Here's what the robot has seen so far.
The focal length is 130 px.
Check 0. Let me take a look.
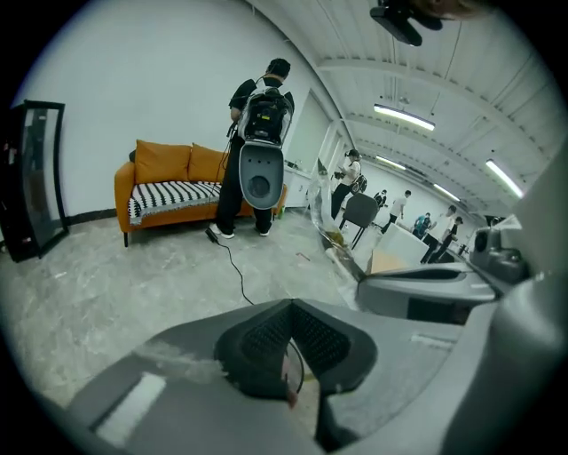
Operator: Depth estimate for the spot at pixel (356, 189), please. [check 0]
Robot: 2.196 meters.
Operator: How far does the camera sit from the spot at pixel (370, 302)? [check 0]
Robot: 0.098 meters.
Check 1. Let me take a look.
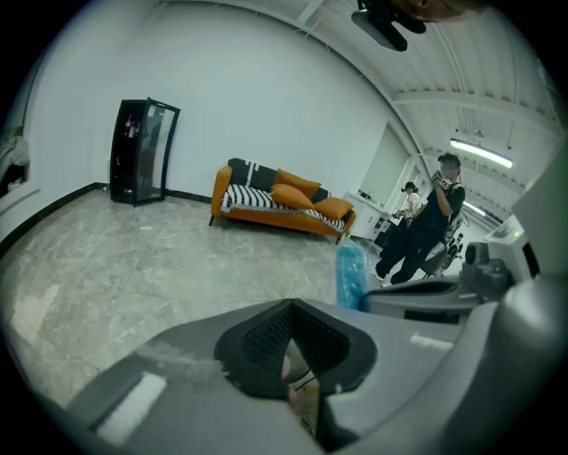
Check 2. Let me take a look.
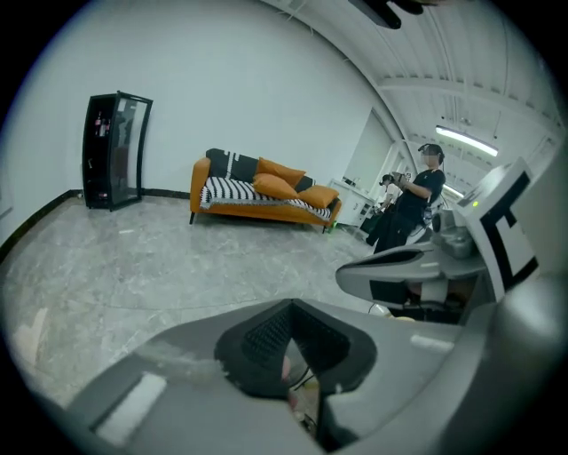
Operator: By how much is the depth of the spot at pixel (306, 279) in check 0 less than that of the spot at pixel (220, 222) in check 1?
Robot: 0.264 meters.
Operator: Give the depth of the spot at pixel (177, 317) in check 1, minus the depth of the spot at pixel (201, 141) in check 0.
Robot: -0.695 meters.
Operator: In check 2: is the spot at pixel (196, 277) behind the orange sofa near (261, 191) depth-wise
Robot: No.
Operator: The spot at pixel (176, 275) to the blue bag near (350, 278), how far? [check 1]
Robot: 0.878 meters.
